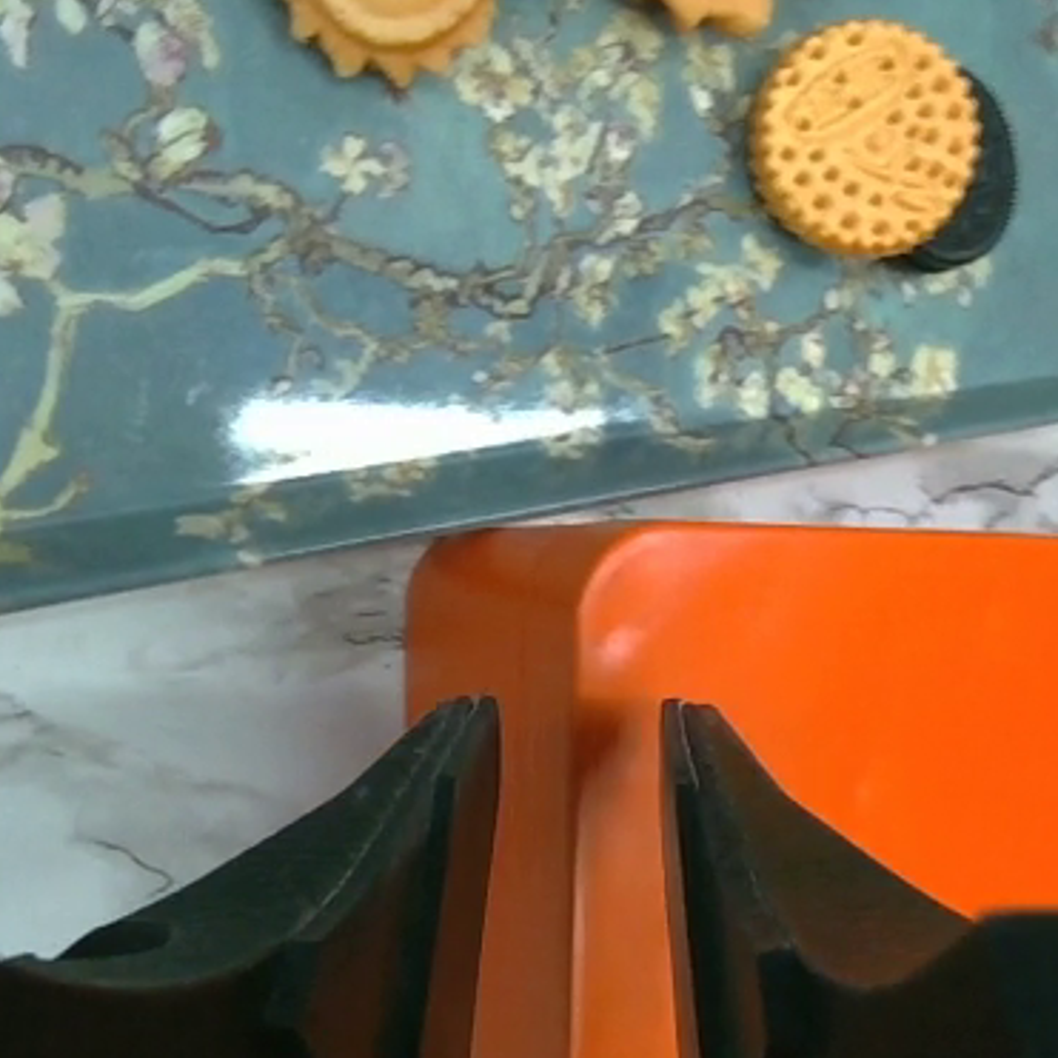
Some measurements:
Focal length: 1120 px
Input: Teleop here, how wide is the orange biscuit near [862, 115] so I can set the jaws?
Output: Close to 0.050 metres.
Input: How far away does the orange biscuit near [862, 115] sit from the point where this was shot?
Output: Looks like 0.232 metres.
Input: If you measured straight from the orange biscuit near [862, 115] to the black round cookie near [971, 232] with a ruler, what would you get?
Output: That's roughly 0.045 metres.
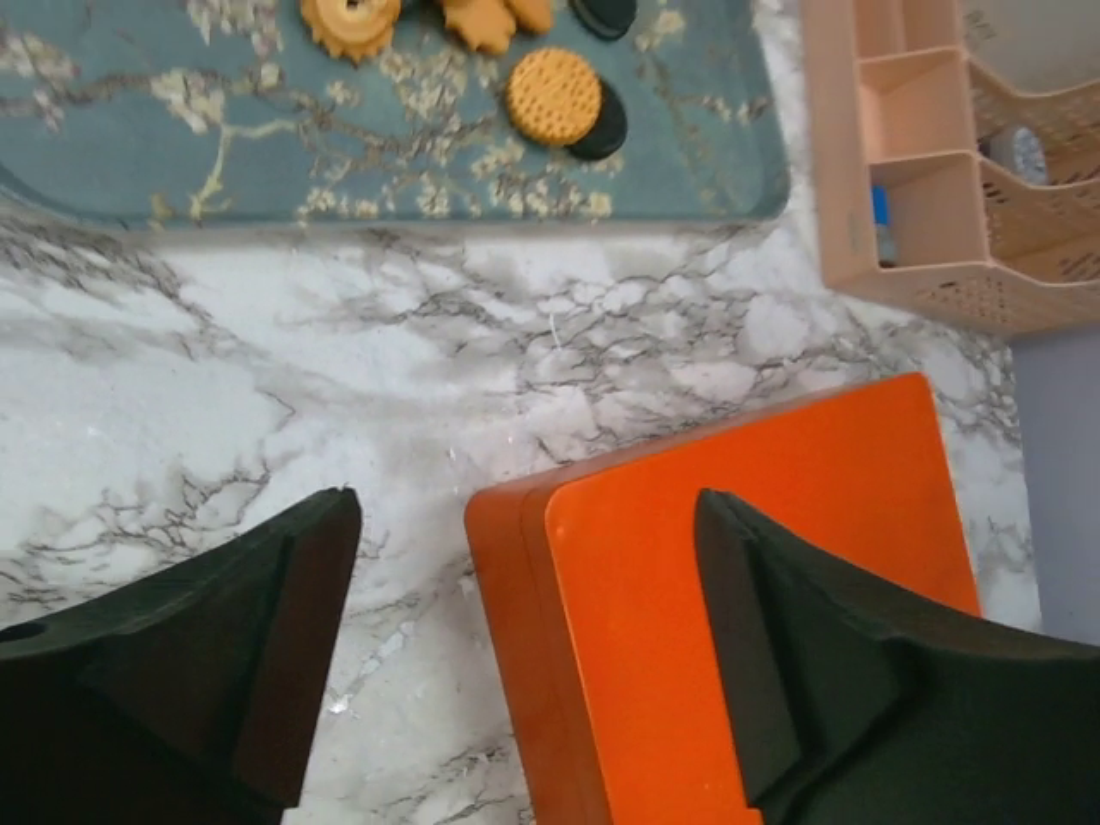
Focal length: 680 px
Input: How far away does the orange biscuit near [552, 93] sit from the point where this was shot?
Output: Looks like 0.338 metres.
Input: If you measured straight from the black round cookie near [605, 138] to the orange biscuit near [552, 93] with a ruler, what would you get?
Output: That's roughly 0.041 metres.
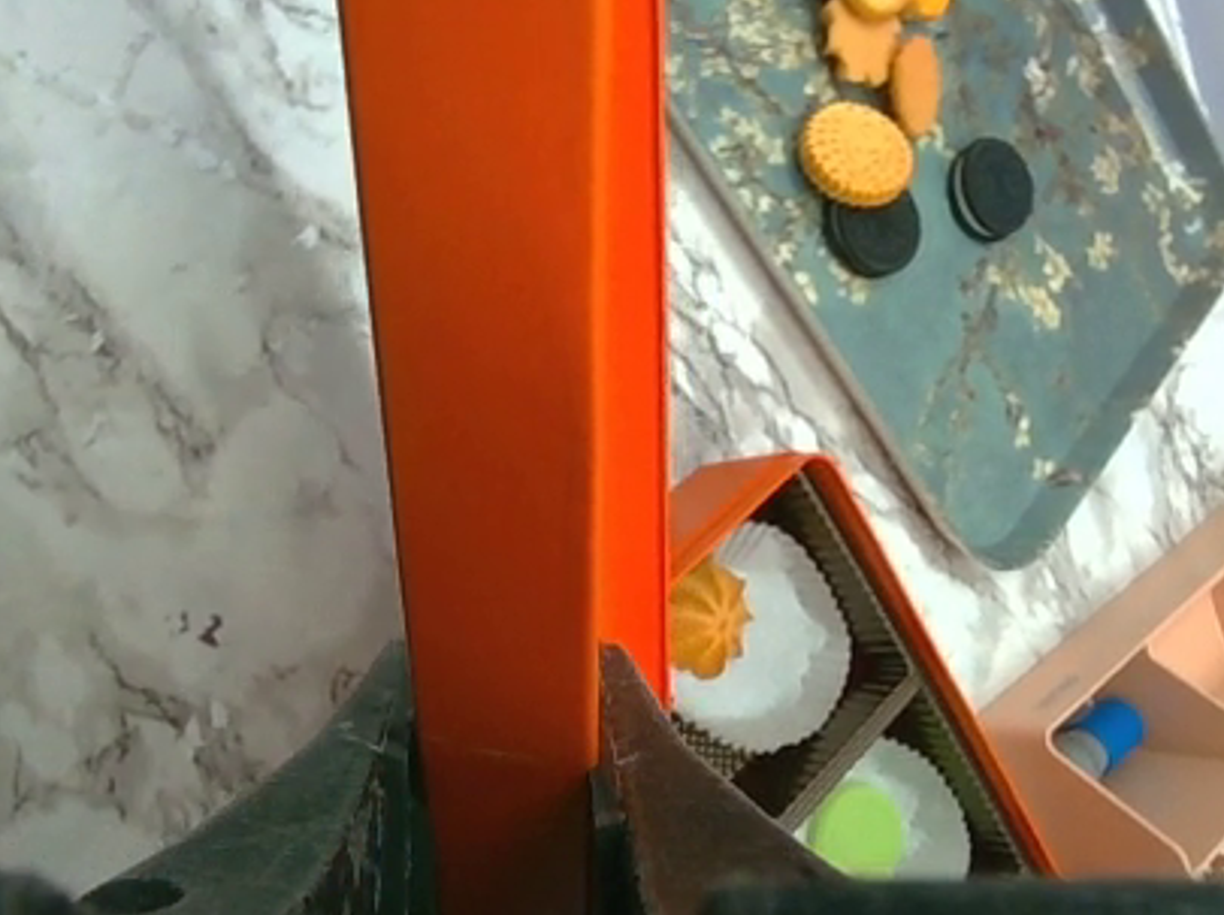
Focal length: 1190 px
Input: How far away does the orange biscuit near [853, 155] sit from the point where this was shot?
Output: Looks like 0.486 metres.
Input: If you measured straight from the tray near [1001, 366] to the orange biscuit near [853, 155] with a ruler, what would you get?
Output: That's roughly 0.136 metres.
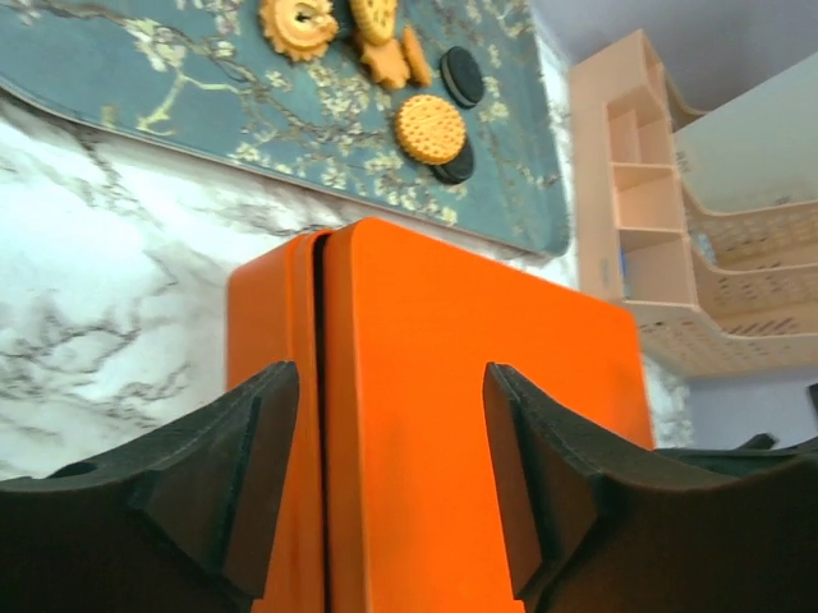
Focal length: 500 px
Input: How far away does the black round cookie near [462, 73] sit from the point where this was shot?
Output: Looks like 0.388 metres.
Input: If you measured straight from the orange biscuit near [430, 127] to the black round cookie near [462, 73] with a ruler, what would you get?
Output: That's roughly 0.091 metres.
